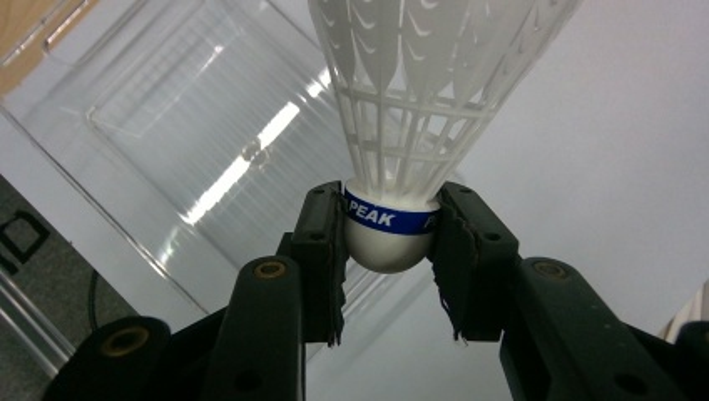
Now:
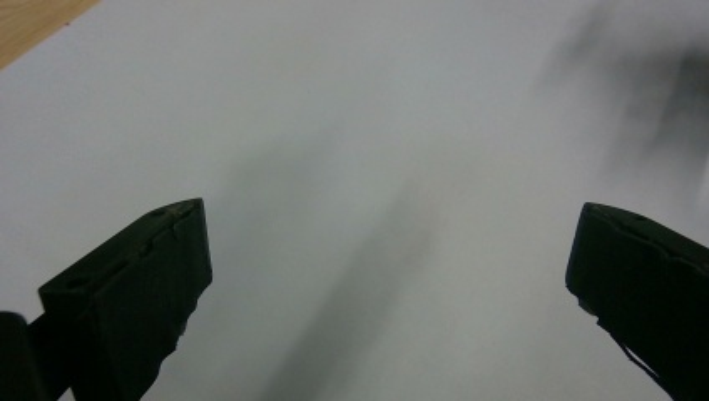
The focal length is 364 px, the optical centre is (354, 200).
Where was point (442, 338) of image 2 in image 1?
[575, 88]
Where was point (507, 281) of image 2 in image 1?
[636, 58]
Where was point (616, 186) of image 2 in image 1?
out of view
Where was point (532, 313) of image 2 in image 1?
[649, 83]
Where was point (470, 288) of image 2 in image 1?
[606, 58]
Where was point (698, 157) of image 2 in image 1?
out of view
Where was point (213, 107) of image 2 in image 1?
out of view
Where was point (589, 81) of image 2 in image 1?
out of view
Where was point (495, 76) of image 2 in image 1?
out of view
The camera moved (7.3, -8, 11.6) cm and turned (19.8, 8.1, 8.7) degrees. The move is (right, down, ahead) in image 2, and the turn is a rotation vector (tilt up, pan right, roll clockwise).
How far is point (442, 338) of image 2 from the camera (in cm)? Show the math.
Match in image 1: (575, 88)
Lens distortion: small
Corrected for the turn = (575, 88) rotated by (-19.8, -8.1, -8.7) degrees = (492, 195)
Parallax in y = 195 - 338 = -143 px
Pixels from centre = 195 - 200 = -5 px
Depth = (focal length · move down - pixels from centre · move ahead) / parallax = (364 · (-8) - (-5) · 11.6) / (-143) = (-2912 - (-58)) / (-143) = -2854 / (-143) = 20.0 cm
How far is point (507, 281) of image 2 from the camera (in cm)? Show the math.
Match in image 1: (636, 58)
Lens distortion: small
Corrected for the turn = (636, 58) rotated by (-19.8, -8.1, -8.7) degrees = (532, 166)
Parallax in y = 166 - 281 = -115 px
Pixels from centre = 166 - 200 = -34 px
Depth = (focal length · move down - pixels from centre · move ahead) / parallax = (364 · (-8) - (-34) · 11.6) / (-115) = (-2912 - (-394.4)) / (-115) = -2517.6 / (-115) = 21.9 cm
